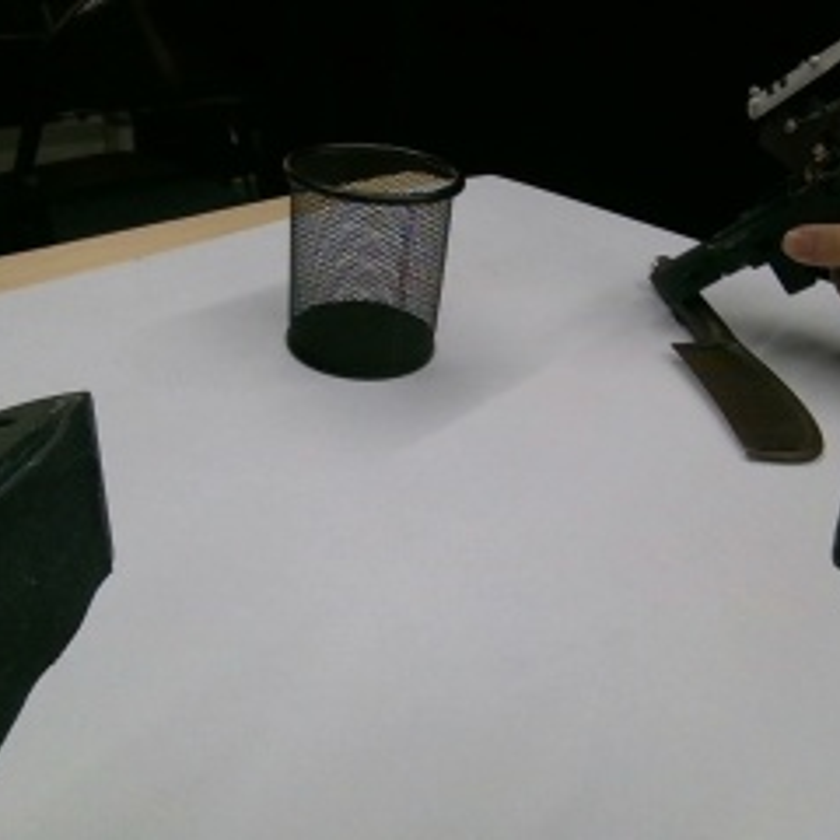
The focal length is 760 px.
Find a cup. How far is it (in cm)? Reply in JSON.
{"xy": [379, 292], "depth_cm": 37.3}
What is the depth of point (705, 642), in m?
0.272
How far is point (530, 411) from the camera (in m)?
0.391
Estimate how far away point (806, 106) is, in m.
0.409
